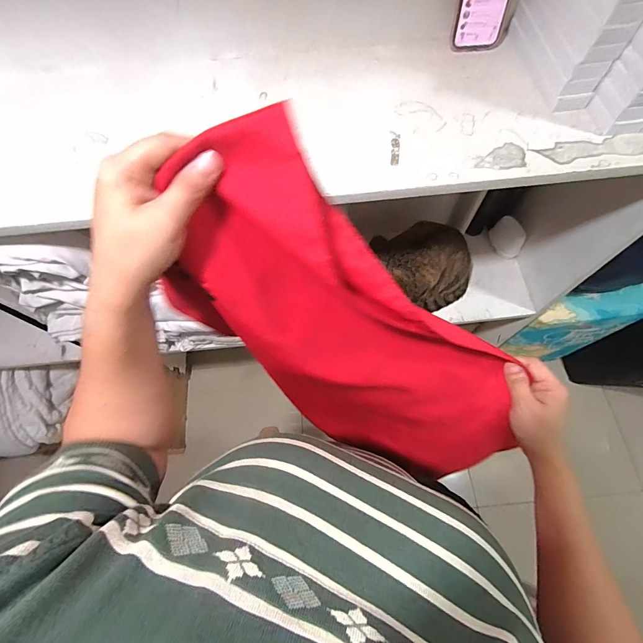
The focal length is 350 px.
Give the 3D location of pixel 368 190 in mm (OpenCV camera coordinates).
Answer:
(62, -171, 461)

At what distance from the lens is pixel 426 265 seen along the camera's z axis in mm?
799

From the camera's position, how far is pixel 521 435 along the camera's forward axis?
0.385 meters

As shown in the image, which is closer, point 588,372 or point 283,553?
point 283,553

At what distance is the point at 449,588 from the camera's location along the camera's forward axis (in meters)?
0.234

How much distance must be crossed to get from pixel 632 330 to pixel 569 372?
277 mm

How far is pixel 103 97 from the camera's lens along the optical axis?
61.3 cm

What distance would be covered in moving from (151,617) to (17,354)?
114.6 centimetres

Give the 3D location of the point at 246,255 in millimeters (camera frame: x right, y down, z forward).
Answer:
(-61, -54, 287)

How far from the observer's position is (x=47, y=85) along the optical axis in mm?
596

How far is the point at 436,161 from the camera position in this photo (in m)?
0.473

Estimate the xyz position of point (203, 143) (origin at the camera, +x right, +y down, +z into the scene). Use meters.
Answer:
(-0.075, -0.114, 0.226)

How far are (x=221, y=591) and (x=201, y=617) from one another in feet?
0.053

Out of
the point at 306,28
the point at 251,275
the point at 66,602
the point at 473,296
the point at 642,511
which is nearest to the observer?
the point at 66,602

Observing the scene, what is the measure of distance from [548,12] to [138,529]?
29.07 inches

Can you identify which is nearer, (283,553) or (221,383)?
(283,553)

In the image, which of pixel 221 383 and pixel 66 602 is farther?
pixel 221 383

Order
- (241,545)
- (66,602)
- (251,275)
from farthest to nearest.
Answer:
(251,275) > (241,545) > (66,602)

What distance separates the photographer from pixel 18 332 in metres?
0.999

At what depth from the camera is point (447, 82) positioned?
0.536 meters

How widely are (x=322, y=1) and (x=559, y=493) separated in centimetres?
72.0

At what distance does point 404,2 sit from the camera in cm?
53.1

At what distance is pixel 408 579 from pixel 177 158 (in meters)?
0.312
